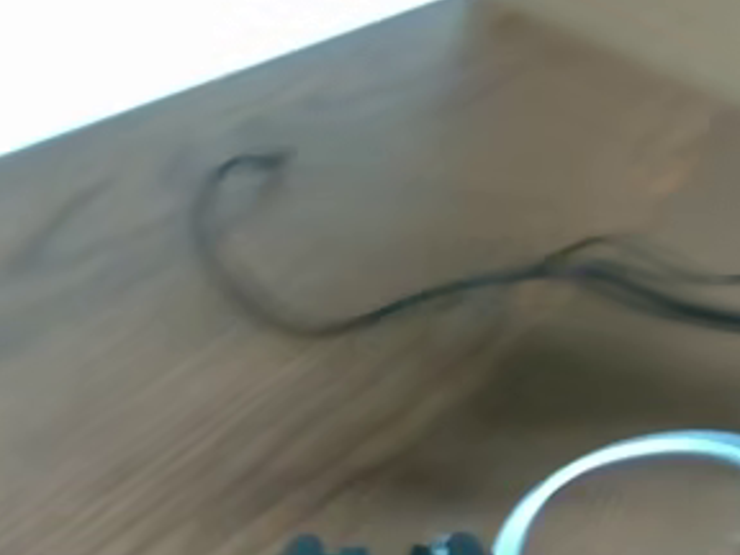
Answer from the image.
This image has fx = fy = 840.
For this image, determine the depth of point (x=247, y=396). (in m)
0.44 m
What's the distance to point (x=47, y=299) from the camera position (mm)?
468 mm
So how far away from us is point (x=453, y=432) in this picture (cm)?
44 cm
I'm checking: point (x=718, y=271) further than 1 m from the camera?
no
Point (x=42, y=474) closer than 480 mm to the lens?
yes
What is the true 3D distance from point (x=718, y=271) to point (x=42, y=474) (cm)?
49 cm
